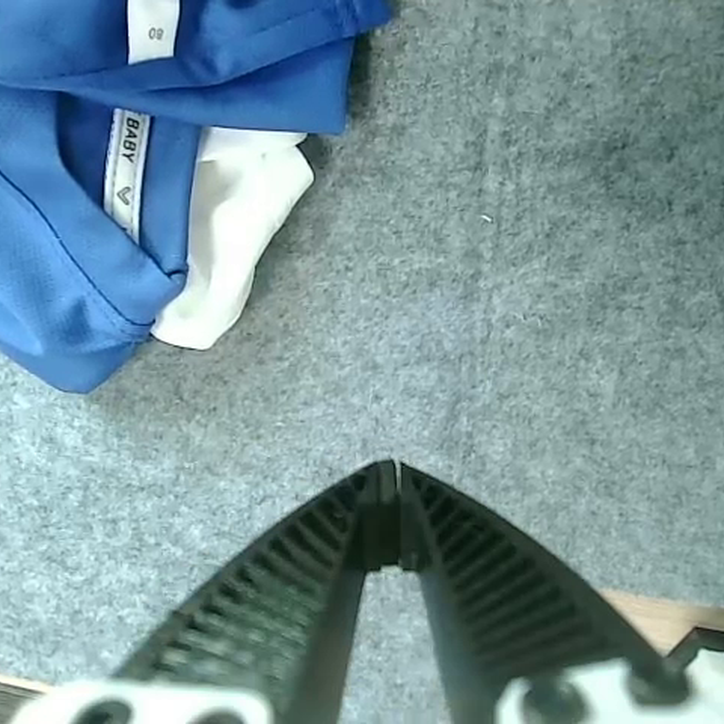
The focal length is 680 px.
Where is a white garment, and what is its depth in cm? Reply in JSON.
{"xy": [236, 227], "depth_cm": 22.2}
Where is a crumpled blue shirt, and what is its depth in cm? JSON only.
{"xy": [62, 227], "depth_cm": 20.5}
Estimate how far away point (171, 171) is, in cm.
21.0
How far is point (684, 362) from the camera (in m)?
0.230
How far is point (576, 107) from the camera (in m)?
0.220
